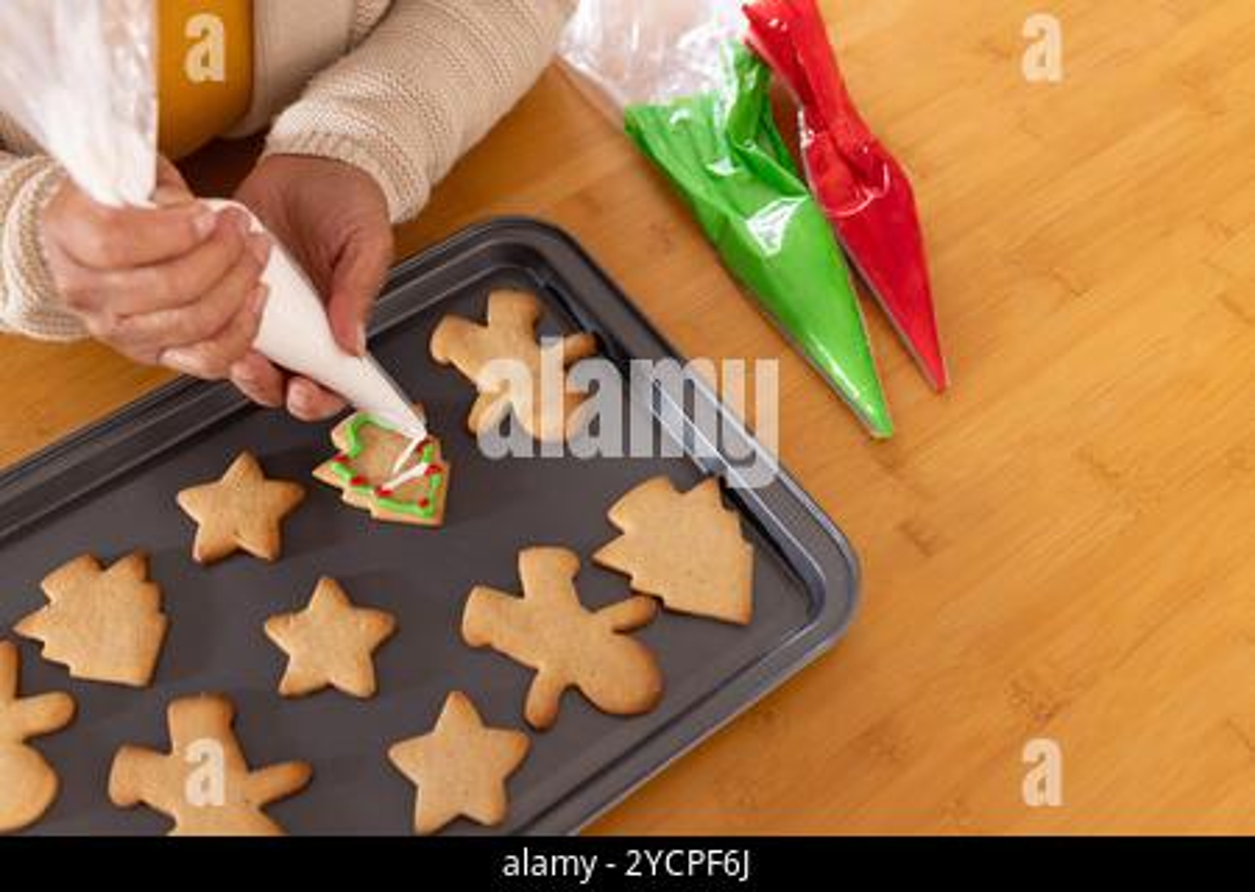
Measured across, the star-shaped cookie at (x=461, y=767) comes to 5.3 cm.
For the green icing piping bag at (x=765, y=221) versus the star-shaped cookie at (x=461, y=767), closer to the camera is the star-shaped cookie.
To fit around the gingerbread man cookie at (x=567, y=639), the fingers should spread 7.3 cm.
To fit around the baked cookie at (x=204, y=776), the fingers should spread 7.8 cm.
